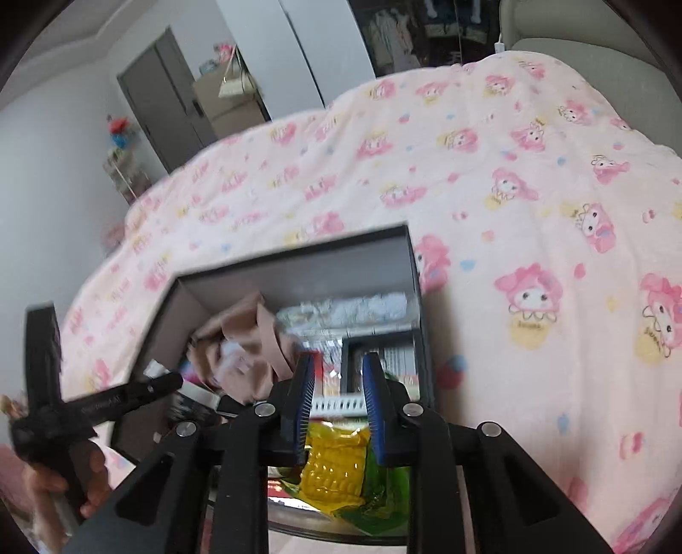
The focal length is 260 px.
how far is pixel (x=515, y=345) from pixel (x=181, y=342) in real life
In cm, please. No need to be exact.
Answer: 38 centimetres
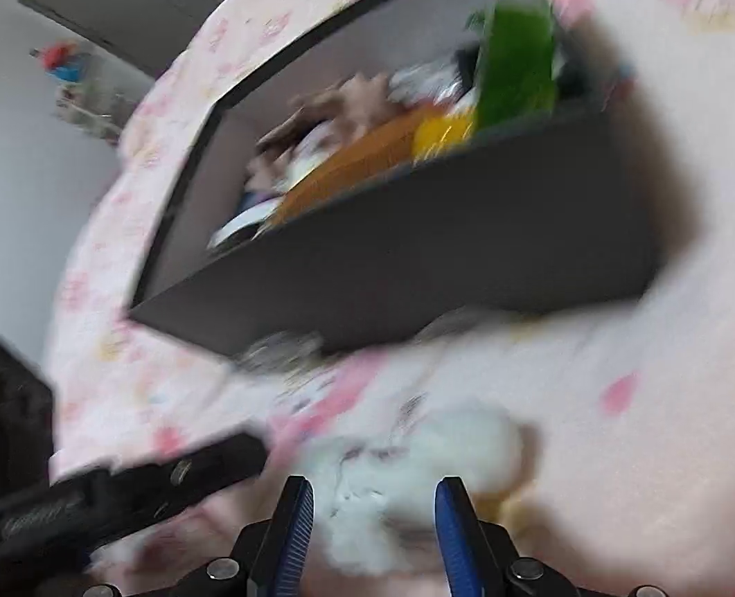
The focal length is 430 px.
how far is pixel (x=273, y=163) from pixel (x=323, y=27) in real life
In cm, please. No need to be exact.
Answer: 12 centimetres
